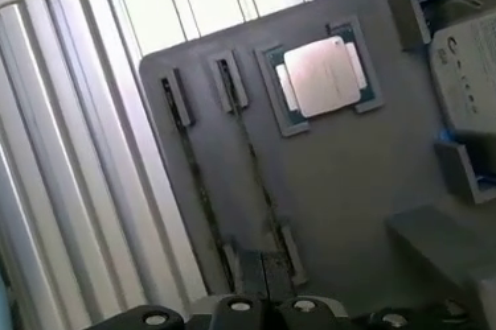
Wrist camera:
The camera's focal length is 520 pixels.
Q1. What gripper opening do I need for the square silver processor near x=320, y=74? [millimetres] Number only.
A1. 49

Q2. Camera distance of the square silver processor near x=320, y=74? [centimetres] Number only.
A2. 31.2

